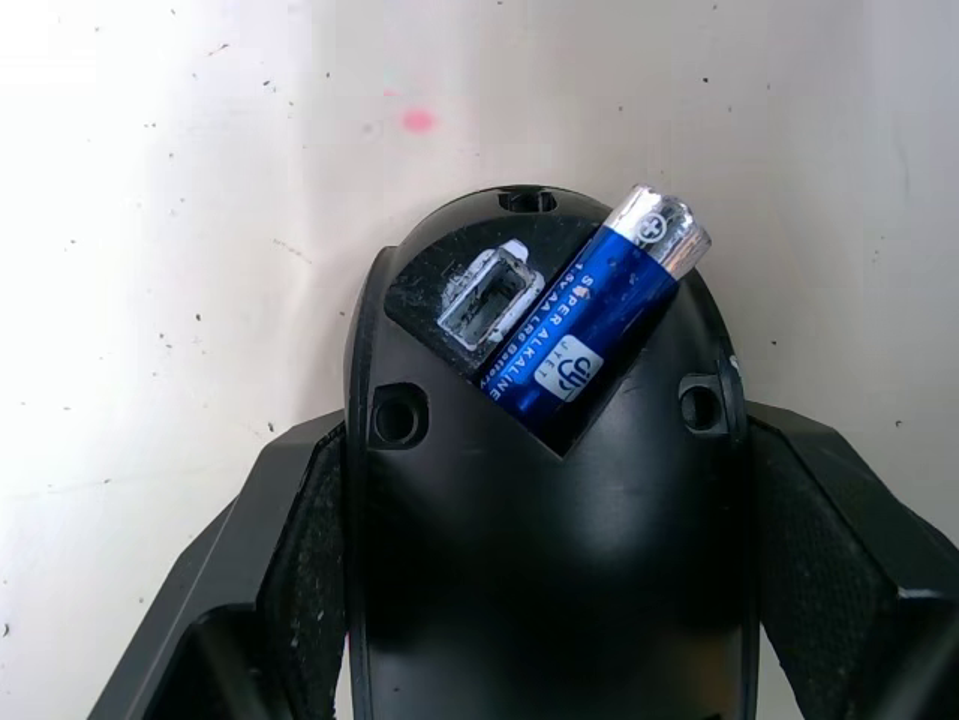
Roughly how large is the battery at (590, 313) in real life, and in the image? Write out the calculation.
True size ≈ 3.6 cm
Endpoints: (508, 410), (684, 204)
Size in pixels = √((684 − 508)² + (410 − 204)²) = 271 px
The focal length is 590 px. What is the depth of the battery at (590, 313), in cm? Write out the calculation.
Distance from the camera = focal length × true size / size in pixels = 590 × 3.6 / 271 = 7.8 cm
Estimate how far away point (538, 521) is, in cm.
7.7
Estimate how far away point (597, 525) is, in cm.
7.8
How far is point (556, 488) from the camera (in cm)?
7.8
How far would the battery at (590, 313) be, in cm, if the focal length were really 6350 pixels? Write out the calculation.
Distance from the camera = focal length × true size / size in pixels = 6350 × 3.6 / 271 = 84.4 cm
